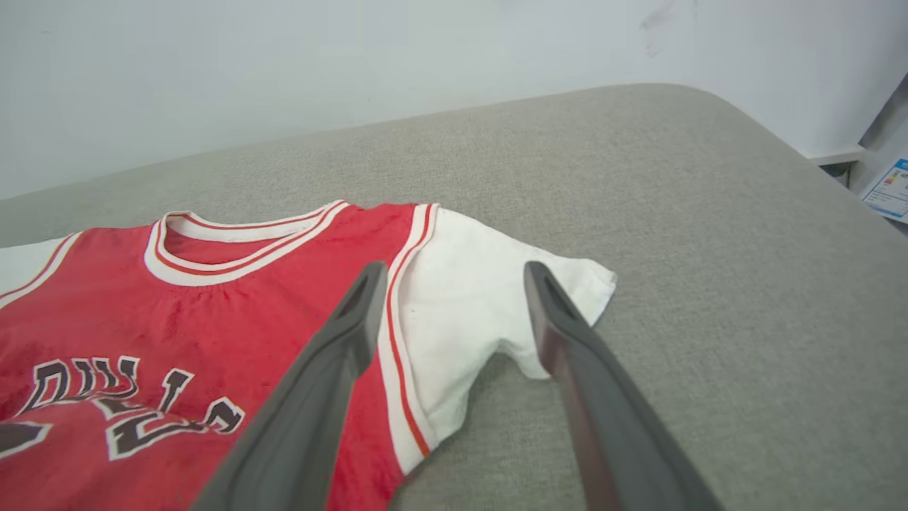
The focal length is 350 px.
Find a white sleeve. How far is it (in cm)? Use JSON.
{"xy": [464, 316], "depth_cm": 19.4}
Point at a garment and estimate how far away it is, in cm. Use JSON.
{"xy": [162, 314], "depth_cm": 21.7}
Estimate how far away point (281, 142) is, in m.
0.41
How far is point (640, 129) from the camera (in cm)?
31.8
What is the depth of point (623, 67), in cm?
54.1
